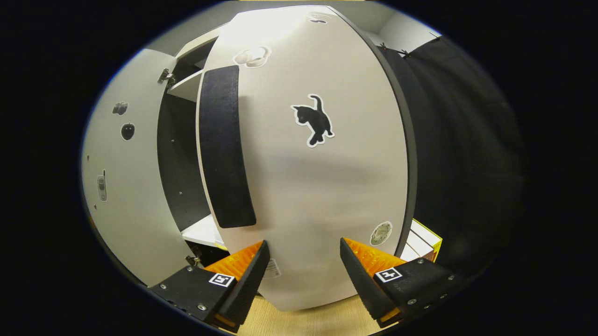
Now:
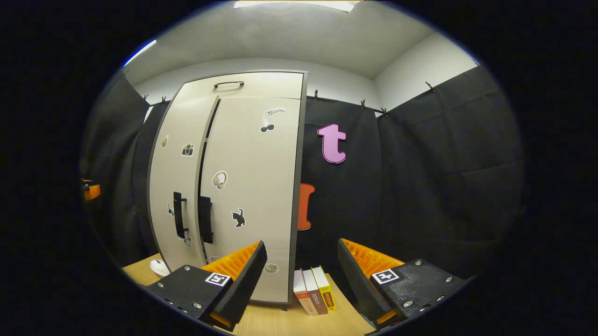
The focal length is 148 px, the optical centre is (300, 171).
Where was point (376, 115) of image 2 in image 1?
[401, 55]
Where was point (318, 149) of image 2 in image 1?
hidden
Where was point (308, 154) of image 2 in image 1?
hidden
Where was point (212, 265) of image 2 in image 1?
on the gripper
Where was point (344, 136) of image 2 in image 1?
hidden
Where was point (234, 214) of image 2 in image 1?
[303, 111]
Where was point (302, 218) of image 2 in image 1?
hidden
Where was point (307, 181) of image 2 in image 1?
hidden
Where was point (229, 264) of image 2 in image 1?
on the gripper
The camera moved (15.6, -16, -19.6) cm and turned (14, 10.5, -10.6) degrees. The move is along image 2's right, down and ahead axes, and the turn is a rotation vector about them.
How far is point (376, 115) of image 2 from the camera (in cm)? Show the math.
Same point in image 1: (401, 55)
Lens distortion: too large to triangulate
Estimated depth ≈ 130.1 cm
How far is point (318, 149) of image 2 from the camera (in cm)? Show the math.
Same point in image 1: hidden, so can't triangulate
Estimated depth ≈ 103.6 cm
